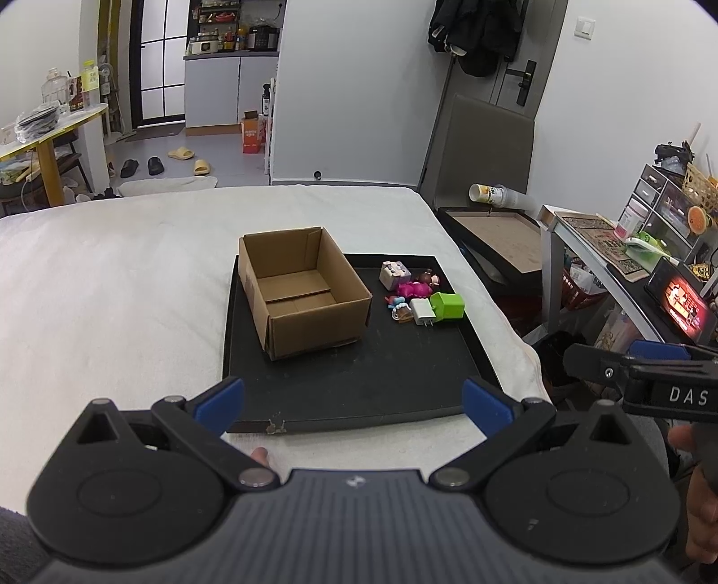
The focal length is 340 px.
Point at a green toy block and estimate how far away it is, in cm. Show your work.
Location: (447, 307)
Opposite edges: (431, 307), (464, 304)
Span in pixels = sqrt((464 - 431)^2 + (307 - 304)^2) = 33 px
True span: about 6.0 cm
Distance = focal length * true span / span in pixels = 340 * 6.0 / 33 = 61.8 cm
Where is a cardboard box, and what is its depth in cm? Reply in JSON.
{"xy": [308, 298], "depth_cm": 58.4}
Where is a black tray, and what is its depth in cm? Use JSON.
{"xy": [407, 372], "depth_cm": 51.6}
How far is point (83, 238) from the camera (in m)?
0.64
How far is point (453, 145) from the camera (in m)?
0.99
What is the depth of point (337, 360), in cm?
50.9
